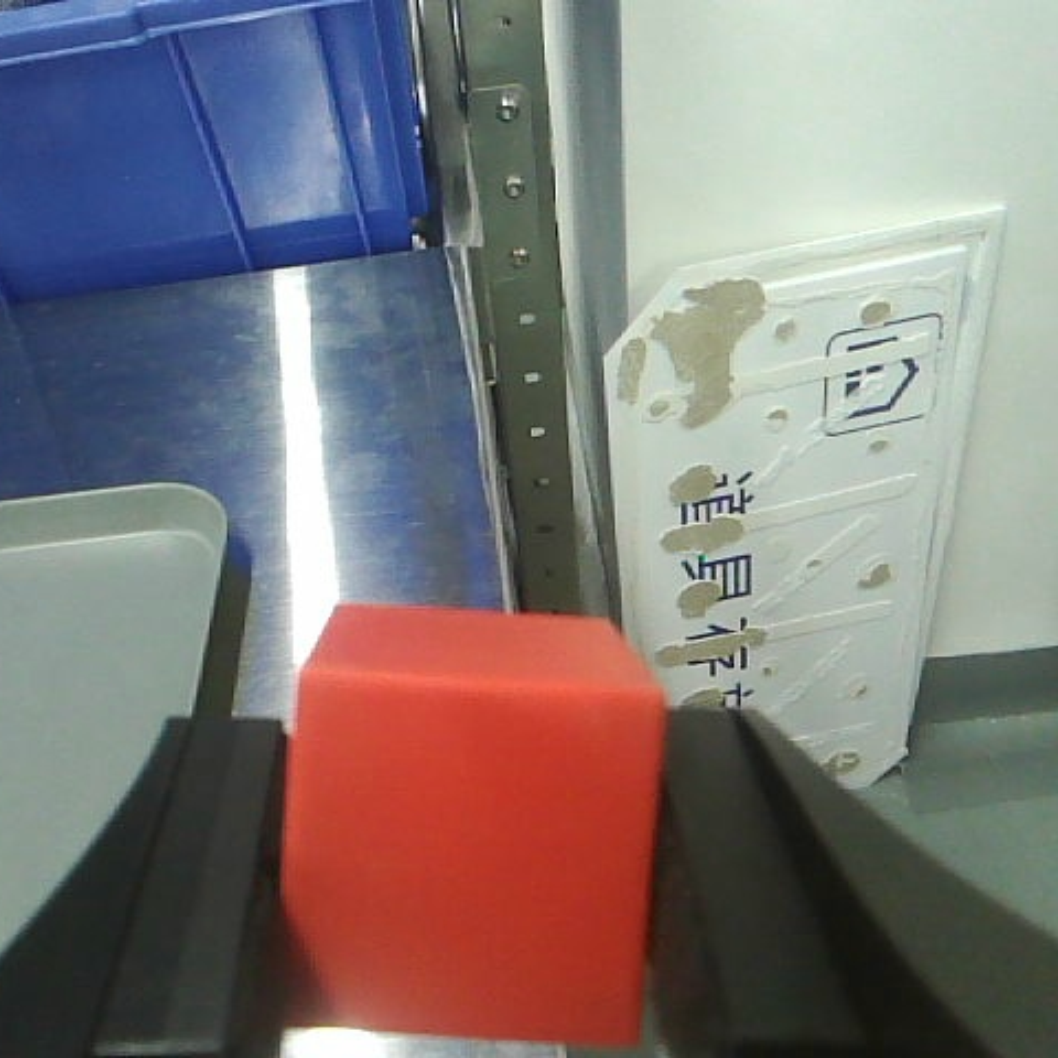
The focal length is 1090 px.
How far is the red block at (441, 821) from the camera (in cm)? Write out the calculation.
Actual size: about 3.1 cm
Edges: (287, 812), (652, 835)
Apparent size = sqrt((652 - 287)^2 + (835 - 812)^2) = 366 px
Depth = focal length * actual size / apparent size = 1090 * 3.1 / 366 = 9.2 cm
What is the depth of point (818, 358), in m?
0.89
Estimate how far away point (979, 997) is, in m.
0.07
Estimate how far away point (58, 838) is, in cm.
32.4
